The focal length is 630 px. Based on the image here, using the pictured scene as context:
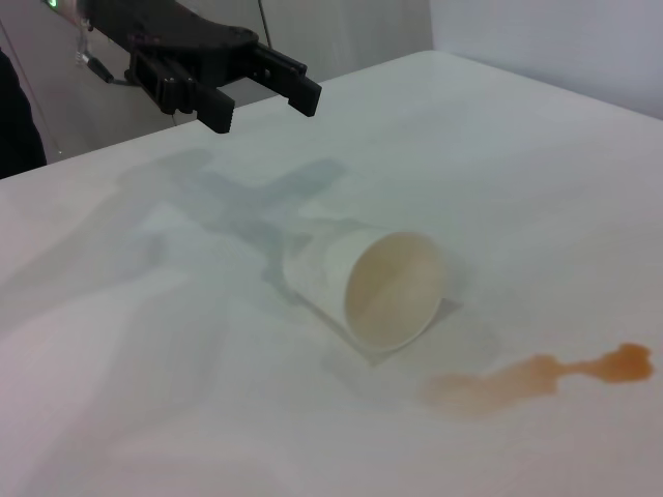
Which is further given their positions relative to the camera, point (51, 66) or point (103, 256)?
point (51, 66)

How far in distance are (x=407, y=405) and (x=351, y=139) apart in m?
0.376

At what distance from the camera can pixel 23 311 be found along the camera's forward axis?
0.471m

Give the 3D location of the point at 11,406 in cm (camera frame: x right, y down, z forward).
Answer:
(-19.8, 9.5, 38.3)

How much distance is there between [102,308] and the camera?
18.03 inches

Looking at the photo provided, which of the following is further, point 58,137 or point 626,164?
point 58,137

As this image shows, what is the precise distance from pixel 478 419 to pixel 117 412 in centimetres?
20.3

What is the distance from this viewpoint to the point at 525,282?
1.337 ft

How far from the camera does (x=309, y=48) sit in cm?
186.1

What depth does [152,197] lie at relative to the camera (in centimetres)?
60.7

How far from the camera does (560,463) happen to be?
0.291 meters

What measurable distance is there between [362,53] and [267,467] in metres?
1.408

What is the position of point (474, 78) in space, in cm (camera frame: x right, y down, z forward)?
(16.1, -20.4, 74.6)

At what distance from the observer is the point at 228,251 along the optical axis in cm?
50.0

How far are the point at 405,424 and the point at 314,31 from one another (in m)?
1.630

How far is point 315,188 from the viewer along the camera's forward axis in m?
0.569

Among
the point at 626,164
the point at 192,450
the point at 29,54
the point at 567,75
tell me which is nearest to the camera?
the point at 192,450

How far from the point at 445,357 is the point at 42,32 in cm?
199.9

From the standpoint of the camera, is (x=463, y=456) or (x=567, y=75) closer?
(x=463, y=456)

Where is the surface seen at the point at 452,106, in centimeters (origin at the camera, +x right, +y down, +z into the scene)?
(12.4, -15.7, 68.5)

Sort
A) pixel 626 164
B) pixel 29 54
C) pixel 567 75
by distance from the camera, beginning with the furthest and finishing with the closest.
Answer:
pixel 29 54 → pixel 567 75 → pixel 626 164

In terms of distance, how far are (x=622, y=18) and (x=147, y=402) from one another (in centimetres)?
52.1

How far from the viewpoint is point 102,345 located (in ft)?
1.379
